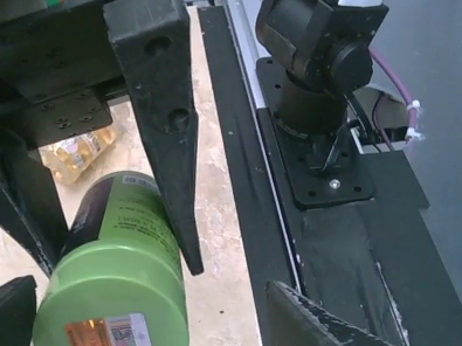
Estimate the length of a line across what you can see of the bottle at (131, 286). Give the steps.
Real size ≈ 4.3 cm
Edges: (48, 286), (184, 286)
Size in pixels = 184 - 48 = 136 px
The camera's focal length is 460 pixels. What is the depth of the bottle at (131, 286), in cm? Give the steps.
Distance = focal length * real size / size in pixels = 460 * 4.3 / 136 = 14.5 cm
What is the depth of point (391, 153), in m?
0.422
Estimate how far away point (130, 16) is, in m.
0.122
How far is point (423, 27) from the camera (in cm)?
51.9
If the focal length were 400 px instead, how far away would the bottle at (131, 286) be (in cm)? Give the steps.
Distance = focal length * real size / size in pixels = 400 * 4.3 / 136 = 12.6 cm
